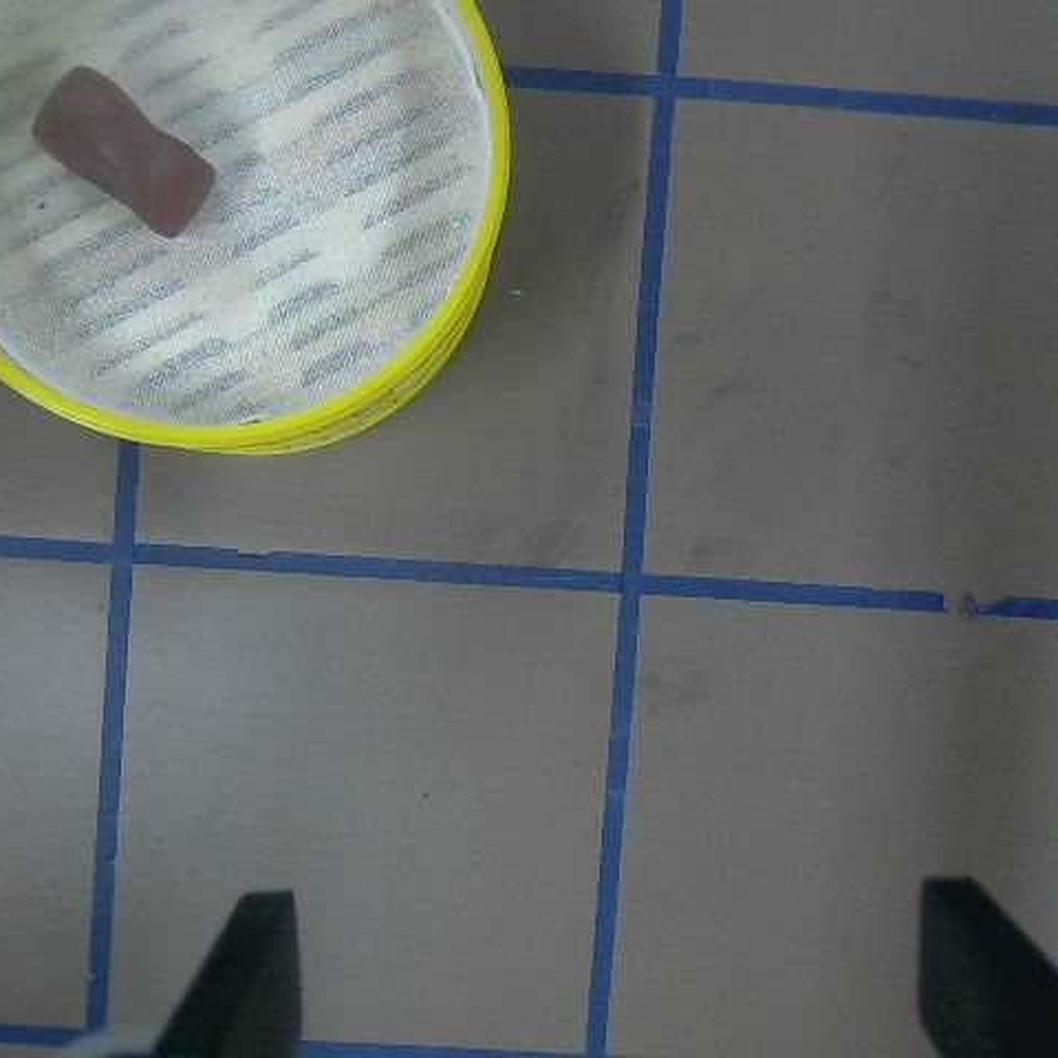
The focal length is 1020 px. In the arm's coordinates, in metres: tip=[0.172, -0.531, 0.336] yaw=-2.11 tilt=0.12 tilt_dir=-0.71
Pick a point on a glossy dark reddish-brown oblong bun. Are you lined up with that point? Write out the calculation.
Glossy dark reddish-brown oblong bun: pixel (91, 126)
Spot straight below the gripper: (540, 663)
Error right in the picture ~ -0.159 m
Error up in the picture ~ 0.210 m
Picture right, in the arm's axes = (cos(yaw), sin(yaw)) = (cos(-2.11), sin(-2.11)) = (-0.513, -0.858)
Picture up, in the arm's axes = (-sin(yaw), cos(yaw)) = (0.858, -0.513)
Move = error right * picture right + error up * picture up = -0.159 * (-0.513, -0.858) + 0.210 * (0.858, -0.513) = (0.262, 0.029) m
New position = tip + move = (0.172, -0.531) + (0.262, 0.029) = (0.434, -0.502) m
Length of the move = sqrt(0.262**2 + 0.029**2) = 0.264 m
Lined up (within 0.02 m)? 0.264 >= 0.02, so no
